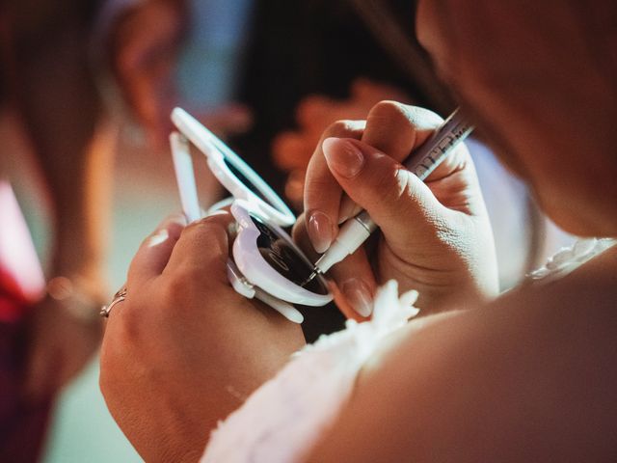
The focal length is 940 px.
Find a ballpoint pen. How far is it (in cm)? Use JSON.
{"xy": [416, 167], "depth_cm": 40.0}
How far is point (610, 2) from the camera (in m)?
0.292
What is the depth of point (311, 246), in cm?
39.8
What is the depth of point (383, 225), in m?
0.405
